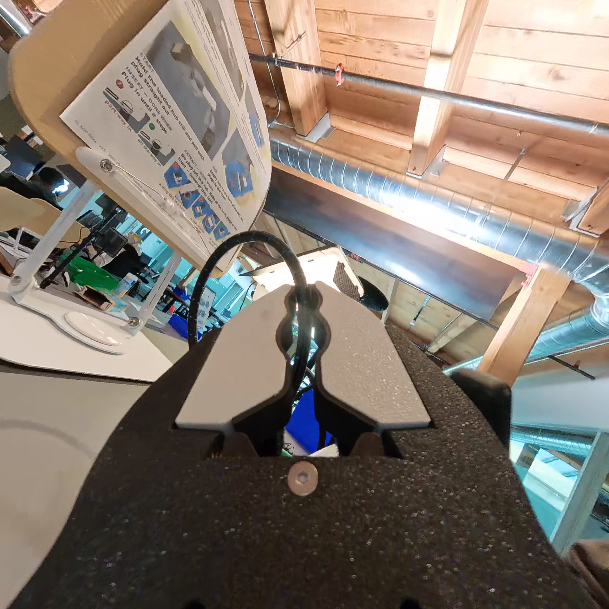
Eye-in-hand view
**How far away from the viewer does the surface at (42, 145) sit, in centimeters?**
About 354.4 centimeters from the camera.

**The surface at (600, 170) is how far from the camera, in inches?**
I'd estimate 67.5 inches.

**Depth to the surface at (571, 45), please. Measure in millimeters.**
It's roughly 1375 millimeters from the lens.

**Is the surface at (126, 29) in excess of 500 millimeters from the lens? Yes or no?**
No.

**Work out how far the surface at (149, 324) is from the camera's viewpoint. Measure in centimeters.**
Estimated at 201.9 centimeters.

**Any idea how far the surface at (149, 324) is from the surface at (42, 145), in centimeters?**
Close to 370.3 centimeters.

